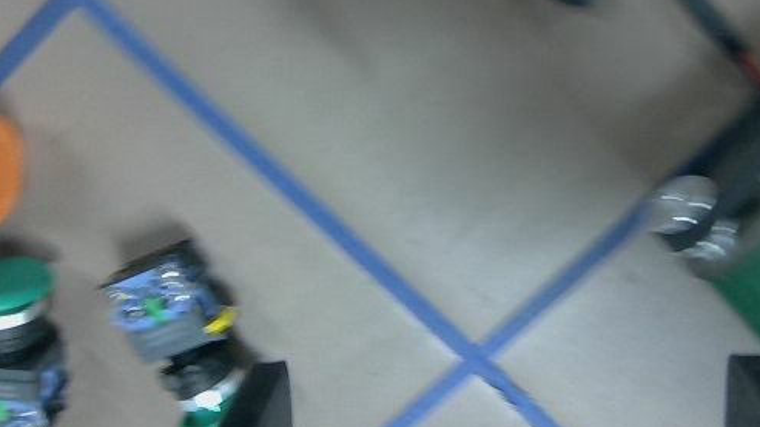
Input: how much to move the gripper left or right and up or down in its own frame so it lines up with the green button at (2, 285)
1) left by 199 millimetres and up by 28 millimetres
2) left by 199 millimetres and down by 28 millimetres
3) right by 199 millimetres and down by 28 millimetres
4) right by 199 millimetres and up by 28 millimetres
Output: 2
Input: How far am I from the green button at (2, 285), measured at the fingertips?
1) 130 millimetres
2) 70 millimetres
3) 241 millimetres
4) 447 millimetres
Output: 3
